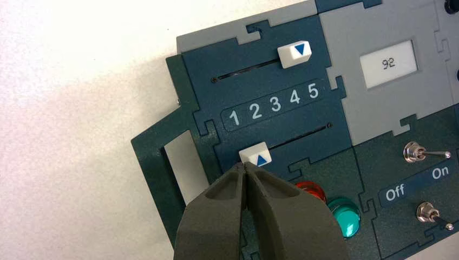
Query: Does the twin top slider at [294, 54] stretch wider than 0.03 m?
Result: Nope.
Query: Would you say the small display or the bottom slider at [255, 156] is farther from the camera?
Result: The small display.
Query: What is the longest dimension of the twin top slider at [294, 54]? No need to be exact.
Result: Approximately 0.02 m.
